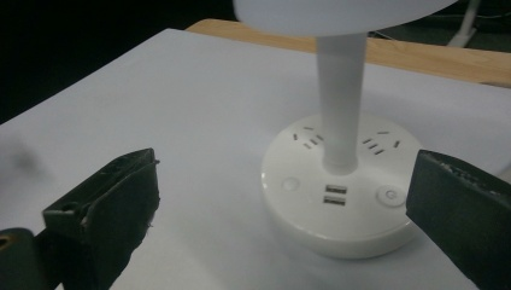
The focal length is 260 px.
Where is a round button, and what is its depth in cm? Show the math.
Position in the image: (391, 196)
Edges: (388, 205), (393, 186)
Apparent size = sqrt((393 - 388)**2 + (205 - 186)**2) = 20 px
True size ~ 1.2 cm
Depth = focal length * true size / apparent size = 260 * 1.2 / 20 = 15.6 cm
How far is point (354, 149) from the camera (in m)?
0.167
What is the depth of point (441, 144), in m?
0.212
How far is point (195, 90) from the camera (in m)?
0.352
